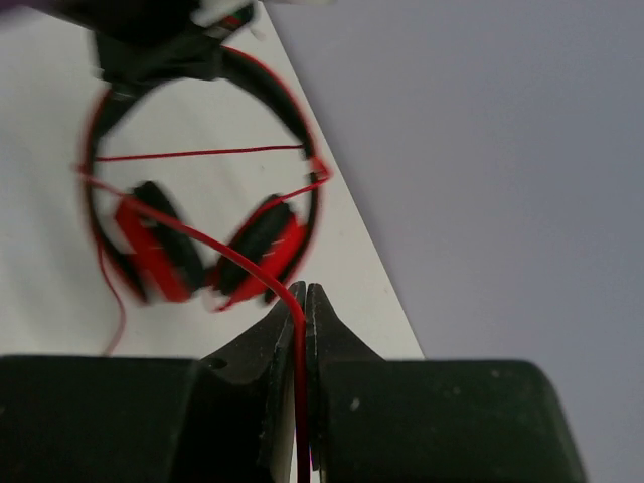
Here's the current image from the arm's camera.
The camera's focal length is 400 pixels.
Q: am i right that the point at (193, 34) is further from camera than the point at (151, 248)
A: No.
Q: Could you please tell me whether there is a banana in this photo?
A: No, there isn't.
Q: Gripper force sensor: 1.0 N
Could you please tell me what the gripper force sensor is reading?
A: The gripper force sensor is reading 1.0 N.
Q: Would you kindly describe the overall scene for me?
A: A pair of black and red headphones is held up near the camera, with a thin red cable trailing down across the view. The dark jaws of a gripper fill the bottom of the photo. Behind them are a pale surface and a plain grey area, divided by a diagonal edge.
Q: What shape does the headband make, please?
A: A rounded, curved loop.
